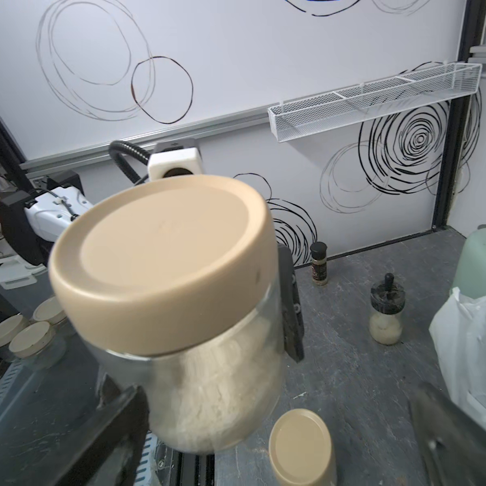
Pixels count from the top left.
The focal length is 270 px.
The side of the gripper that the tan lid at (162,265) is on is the left.
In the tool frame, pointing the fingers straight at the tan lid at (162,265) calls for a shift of 3.7 centimeters left and 4.4 centimeters up.
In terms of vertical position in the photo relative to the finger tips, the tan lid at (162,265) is further up.
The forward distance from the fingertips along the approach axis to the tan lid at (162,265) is 1.0 centimeters.
